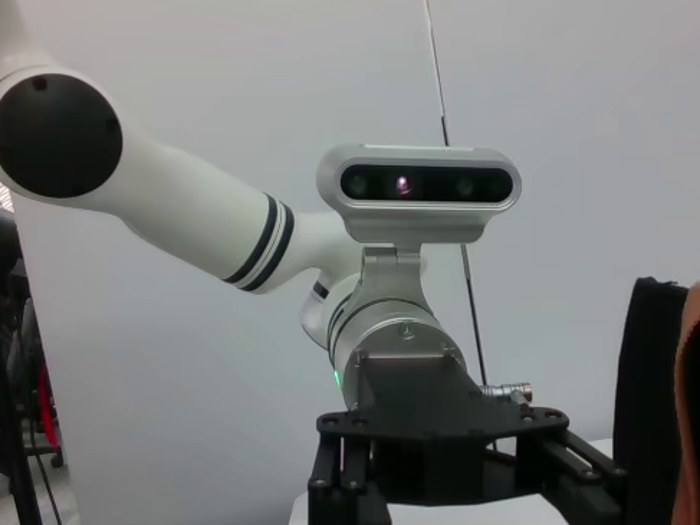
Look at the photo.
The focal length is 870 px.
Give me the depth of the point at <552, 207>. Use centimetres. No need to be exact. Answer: The depth is 81 centimetres.
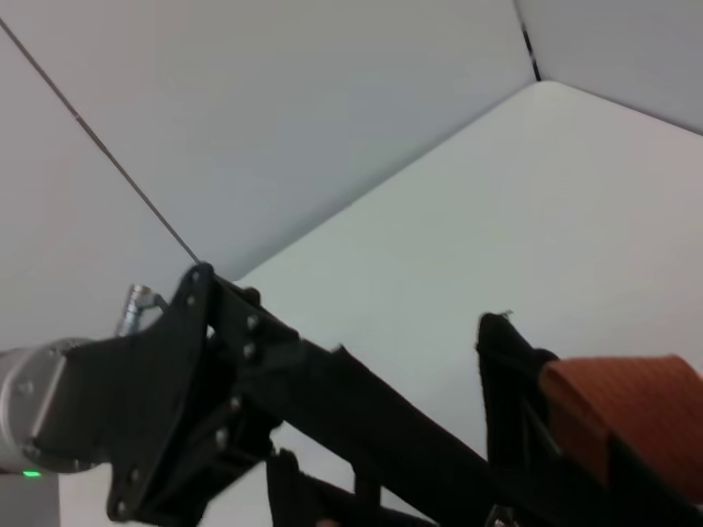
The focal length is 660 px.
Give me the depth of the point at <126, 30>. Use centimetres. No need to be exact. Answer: The depth is 56 centimetres.
